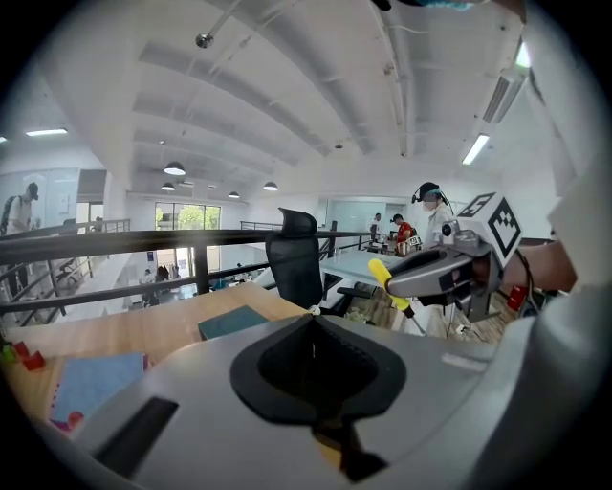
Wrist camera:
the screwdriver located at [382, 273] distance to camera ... 0.17 meters
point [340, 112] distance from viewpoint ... 2.47 meters
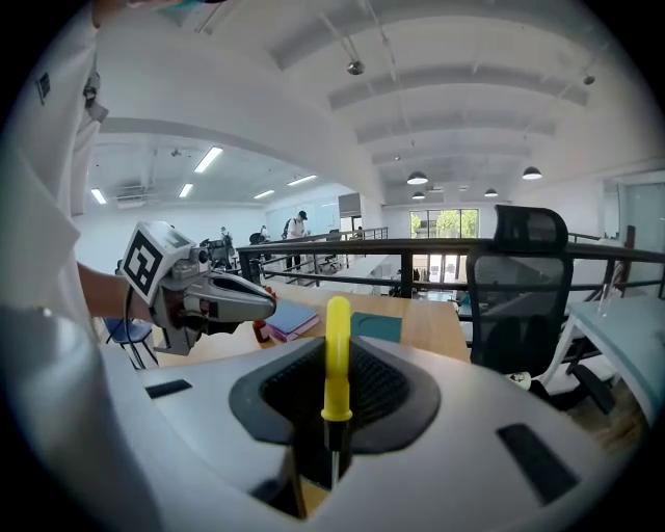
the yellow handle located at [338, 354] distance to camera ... 0.10 meters
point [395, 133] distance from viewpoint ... 3.34 meters
